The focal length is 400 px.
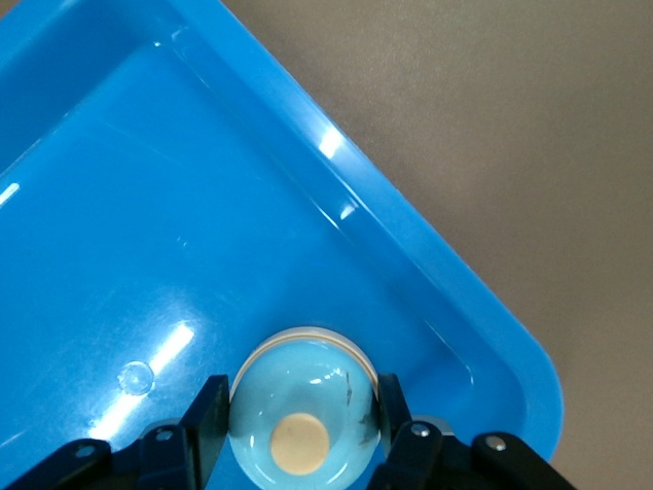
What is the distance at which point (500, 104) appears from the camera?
183 millimetres

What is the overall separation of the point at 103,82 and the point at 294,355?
14.9cm

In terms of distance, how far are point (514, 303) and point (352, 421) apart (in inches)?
3.78

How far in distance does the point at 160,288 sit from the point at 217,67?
3.91 inches

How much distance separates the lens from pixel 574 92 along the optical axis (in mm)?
182

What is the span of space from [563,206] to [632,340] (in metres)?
0.07

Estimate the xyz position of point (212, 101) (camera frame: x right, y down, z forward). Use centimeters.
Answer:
(-5.2, -6.5, 18.1)

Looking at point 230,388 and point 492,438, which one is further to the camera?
point 230,388

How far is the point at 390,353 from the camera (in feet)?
0.59

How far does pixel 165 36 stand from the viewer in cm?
17.5

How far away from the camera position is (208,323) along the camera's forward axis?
0.18 meters

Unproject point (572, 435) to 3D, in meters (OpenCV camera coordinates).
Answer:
(0.114, 0.089, 0.182)

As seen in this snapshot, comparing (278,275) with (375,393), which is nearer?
(375,393)

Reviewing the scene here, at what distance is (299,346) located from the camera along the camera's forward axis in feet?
0.49

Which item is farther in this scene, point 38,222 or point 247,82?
point 38,222

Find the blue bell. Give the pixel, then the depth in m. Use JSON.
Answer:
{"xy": [301, 416], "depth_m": 0.132}

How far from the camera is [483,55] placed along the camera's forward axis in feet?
0.60

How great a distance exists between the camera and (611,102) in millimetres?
181
